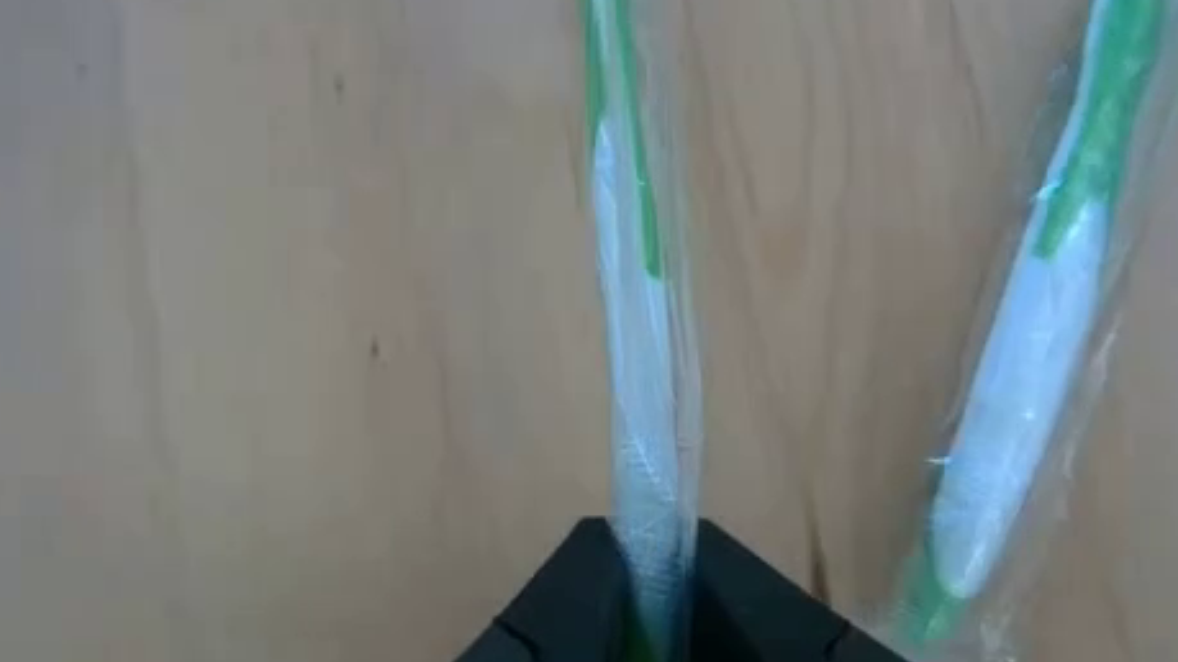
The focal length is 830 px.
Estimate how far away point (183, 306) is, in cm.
13.9
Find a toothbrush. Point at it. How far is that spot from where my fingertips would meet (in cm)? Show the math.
Where the fingertips would meet: pixel (638, 556), depth ≈ 11.0 cm
Toothbrush: pixel (1053, 288), depth ≈ 12.9 cm
Ahead = object depth - fingertip depth = 12.9 - 11.0 = 1.9 cm
Right of the fingertips ≈ 6.7 cm
Down from the fingertips ≈ -3.8 cm
Distance = √(ahead² + right² + down²) = √(1.9² + 6.7² + (-3.8)²) = 7.9 cm
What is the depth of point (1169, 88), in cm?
13.2
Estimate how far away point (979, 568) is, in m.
0.124
